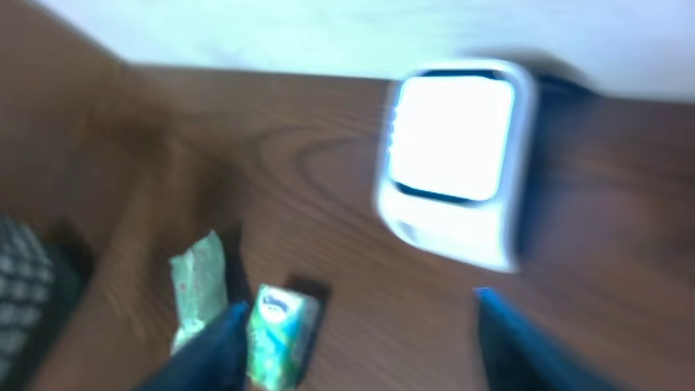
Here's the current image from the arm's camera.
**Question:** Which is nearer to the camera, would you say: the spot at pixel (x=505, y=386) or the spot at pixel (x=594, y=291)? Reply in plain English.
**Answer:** The spot at pixel (x=505, y=386), by the look of it.

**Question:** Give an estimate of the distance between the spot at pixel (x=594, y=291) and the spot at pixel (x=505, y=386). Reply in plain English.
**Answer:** That's roughly 20.4 centimeters.

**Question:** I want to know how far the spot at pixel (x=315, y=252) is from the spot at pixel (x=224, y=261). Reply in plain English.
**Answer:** The distance is about 11.9 centimeters.

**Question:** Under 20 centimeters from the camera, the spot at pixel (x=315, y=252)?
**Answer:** no

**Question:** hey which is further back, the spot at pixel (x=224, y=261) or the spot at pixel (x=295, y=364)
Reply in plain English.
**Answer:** The spot at pixel (x=224, y=261) is deeper.

